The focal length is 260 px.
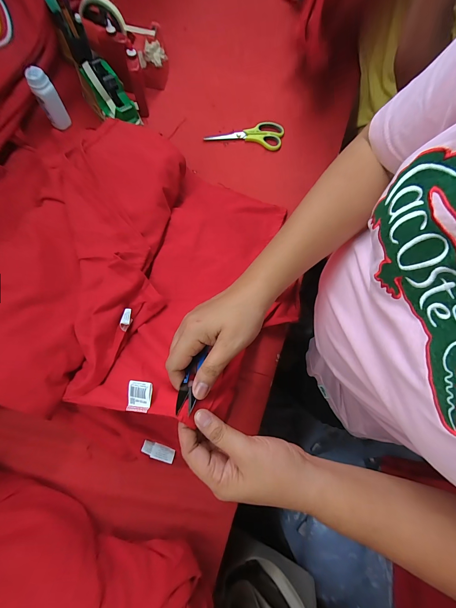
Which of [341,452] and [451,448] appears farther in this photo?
[341,452]

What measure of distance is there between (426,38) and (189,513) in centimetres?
92.5

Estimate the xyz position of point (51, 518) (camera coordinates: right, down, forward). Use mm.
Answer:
(-249, 304, 372)

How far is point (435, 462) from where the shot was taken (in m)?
0.206

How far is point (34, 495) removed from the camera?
1.260 ft

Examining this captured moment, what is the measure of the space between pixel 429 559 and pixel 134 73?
81.7 centimetres

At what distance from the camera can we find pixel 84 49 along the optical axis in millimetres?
514

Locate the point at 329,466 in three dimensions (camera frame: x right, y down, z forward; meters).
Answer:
(0.104, 0.167, 0.270)

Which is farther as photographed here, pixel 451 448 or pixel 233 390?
pixel 233 390

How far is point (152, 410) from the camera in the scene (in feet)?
0.927

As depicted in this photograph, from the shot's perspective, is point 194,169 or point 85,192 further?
point 194,169

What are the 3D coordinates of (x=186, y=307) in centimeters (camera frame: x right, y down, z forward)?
(-7.3, 0.6, 46.3)

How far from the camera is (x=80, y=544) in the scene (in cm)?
35.9

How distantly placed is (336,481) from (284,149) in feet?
2.126

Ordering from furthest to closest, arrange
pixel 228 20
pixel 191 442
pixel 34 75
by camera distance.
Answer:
pixel 228 20 > pixel 34 75 > pixel 191 442

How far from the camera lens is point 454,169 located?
182 millimetres

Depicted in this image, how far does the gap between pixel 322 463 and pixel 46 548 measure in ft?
1.246

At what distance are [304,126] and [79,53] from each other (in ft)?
1.637

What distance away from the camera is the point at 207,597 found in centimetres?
36.7

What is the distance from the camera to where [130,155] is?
17.83 inches

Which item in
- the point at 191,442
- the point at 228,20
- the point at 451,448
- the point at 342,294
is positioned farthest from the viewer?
the point at 228,20

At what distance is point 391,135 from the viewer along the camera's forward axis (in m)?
0.270

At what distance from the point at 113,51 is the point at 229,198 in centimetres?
35.7
